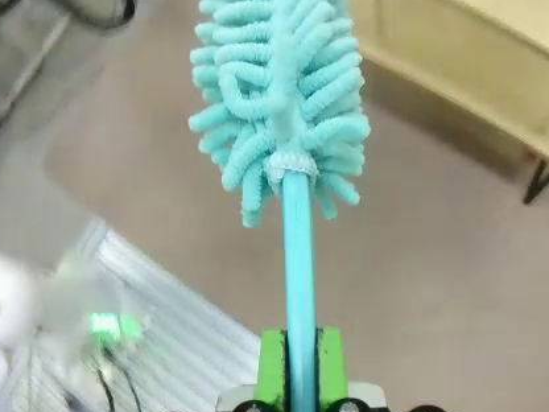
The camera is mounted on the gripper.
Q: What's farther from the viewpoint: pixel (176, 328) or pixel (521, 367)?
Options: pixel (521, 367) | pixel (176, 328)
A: pixel (176, 328)
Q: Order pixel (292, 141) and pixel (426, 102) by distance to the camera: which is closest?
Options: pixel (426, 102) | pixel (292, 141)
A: pixel (292, 141)
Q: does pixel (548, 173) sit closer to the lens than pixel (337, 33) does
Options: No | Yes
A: No
